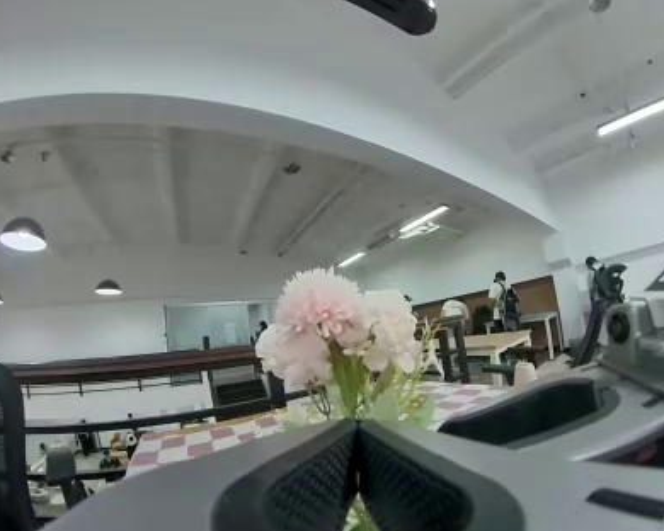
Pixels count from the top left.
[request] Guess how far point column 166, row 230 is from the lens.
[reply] Point column 166, row 230 sits about 4.34 metres away.
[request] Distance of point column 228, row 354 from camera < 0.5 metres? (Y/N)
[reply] N
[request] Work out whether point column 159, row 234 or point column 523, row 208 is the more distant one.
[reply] Point column 159, row 234 lies farther out.
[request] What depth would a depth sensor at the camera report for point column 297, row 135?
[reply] Approximately 1.56 metres.
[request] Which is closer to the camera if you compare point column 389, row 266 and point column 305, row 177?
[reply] That's point column 305, row 177.
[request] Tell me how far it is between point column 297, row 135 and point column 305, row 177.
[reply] Looks like 2.14 metres.
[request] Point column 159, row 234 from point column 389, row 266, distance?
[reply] It's about 5.15 metres.
